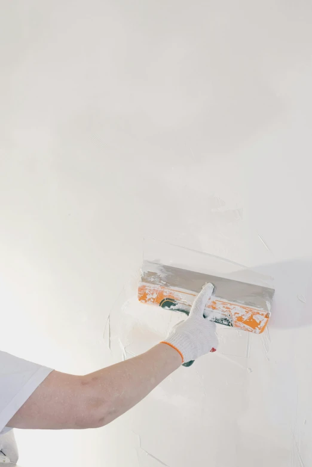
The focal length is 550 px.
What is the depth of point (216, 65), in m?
1.216
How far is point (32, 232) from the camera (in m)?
1.596
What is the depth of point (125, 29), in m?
1.305
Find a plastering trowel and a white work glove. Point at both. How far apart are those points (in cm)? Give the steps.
Plastering trowel: pixel (222, 302), depth ≈ 130.6 cm
White work glove: pixel (195, 330), depth ≈ 128.5 cm
Difference across the image ≈ 9.1 cm
Depth difference = 130.6 - 128.5 = 2.1 cm
Distance = √(difference across the image² + depth difference²) = √(9.1² + 2.1²) = 9.3 cm
